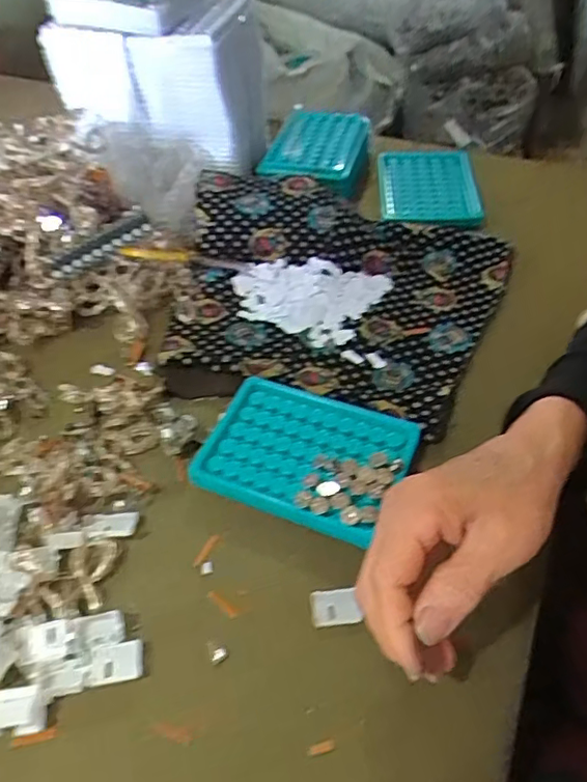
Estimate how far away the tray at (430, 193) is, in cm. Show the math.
Opposite edges: (378, 188), (478, 188)
Real span ≈ 10.4 cm
Span in pixels = 478 − 378 = 100 px
Focal length ≈ 610 px
Depth = focal length × real span / span in pixels = 610 × 10.4 / 100 = 63.4 cm
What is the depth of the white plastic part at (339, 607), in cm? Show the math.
Opposite edges: (311, 610), (358, 605)
Real span ≈ 2.8 cm
Span in pixels = √((358 − 311)² + (610 − 605)²) = 47 px
Depth = focal length × real span / span in pixels = 610 × 2.8 / 47 = 36.3 cm
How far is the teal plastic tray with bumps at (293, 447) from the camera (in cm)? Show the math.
Opposite edges: (225, 410), (404, 476)
Real span ≈ 13.0 cm
Span in pixels = √((404 − 225)² + (476 − 410)²) = 191 px
Depth = focal length × real span / span in pixels = 610 × 13.0 / 191 = 41.5 cm
